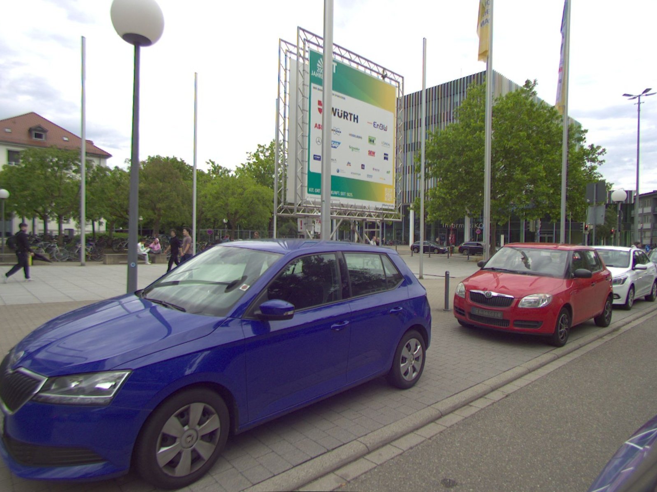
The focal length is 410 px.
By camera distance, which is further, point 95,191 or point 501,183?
point 501,183

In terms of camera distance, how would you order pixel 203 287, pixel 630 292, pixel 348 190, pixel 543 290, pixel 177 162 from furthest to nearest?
pixel 177 162
pixel 630 292
pixel 348 190
pixel 543 290
pixel 203 287

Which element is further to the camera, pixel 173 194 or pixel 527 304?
pixel 173 194

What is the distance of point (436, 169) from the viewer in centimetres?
3156

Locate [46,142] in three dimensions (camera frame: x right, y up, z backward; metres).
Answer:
(-34.09, 11.98, -47.62)

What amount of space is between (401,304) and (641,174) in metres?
38.8

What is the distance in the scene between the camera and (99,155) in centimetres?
5111

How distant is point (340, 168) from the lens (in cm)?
888

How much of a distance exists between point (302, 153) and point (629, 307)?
8.49m

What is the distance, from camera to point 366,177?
948 centimetres

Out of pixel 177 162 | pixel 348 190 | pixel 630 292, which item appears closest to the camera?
pixel 348 190

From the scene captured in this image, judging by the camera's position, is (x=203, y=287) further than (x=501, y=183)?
No

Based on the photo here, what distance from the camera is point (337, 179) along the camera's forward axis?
8850 mm

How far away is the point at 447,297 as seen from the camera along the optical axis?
8.82 metres

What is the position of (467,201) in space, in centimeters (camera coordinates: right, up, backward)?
(931, 289, -2788)

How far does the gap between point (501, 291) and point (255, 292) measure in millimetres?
3842

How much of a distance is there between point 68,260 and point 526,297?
2152 cm

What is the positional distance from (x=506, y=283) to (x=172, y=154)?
6904cm

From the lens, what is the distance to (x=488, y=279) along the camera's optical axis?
6.62 meters

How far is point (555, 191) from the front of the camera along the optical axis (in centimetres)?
2478

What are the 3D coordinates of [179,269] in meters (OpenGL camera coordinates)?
(-1.41, -0.21, -3.80)

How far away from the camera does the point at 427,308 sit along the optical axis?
8.86 meters

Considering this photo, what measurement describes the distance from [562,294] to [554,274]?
2.84ft
